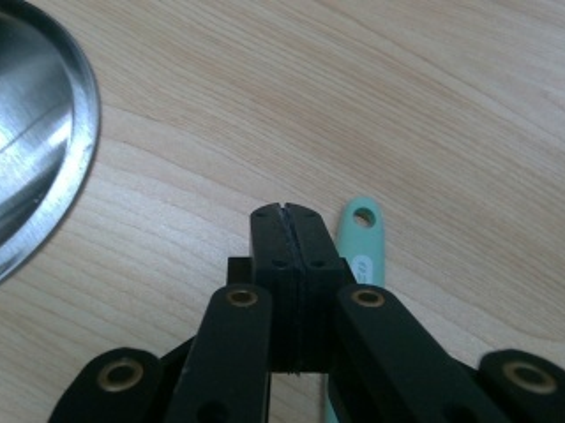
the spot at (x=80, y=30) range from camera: 16.0 cm
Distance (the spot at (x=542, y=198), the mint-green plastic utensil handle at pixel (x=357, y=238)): 7.6 cm
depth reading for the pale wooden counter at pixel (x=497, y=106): 16.7 cm
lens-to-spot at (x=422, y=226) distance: 14.7 cm
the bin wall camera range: bin wall not visible
